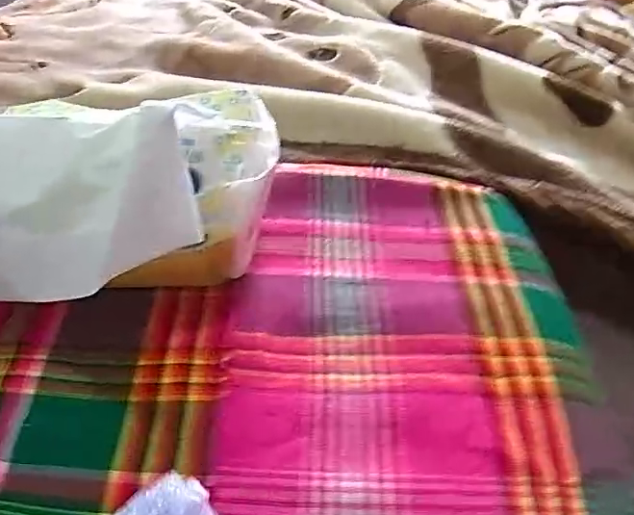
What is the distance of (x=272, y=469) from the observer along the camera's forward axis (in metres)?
0.172

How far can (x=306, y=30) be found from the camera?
2.546 feet

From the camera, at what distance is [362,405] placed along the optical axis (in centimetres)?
19.6

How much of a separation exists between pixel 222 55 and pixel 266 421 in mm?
545

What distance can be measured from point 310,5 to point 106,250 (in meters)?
0.796

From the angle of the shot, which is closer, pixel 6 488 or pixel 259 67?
pixel 6 488

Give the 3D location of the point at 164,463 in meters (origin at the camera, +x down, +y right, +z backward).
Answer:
(0.063, -0.046, -0.171)

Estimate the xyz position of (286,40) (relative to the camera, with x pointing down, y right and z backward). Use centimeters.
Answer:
(-27.9, -2.4, -73.5)

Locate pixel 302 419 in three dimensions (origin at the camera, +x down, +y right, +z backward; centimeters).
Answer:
(5.2, -0.4, -18.9)

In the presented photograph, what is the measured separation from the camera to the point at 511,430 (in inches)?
7.55

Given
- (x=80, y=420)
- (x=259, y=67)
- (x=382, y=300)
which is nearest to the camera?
(x=80, y=420)

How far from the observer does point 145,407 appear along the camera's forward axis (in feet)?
0.620

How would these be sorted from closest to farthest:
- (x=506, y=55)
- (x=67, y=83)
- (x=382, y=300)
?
(x=382, y=300)
(x=67, y=83)
(x=506, y=55)

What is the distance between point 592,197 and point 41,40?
65.2 cm

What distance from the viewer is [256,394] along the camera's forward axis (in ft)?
0.644

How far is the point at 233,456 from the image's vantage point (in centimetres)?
17.4

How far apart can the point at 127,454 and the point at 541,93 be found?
55.7cm

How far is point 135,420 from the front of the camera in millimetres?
184

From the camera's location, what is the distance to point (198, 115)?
8.49 inches

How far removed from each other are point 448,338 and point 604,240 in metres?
0.191

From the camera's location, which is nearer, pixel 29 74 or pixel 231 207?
pixel 231 207

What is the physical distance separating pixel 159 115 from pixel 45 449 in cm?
12.1
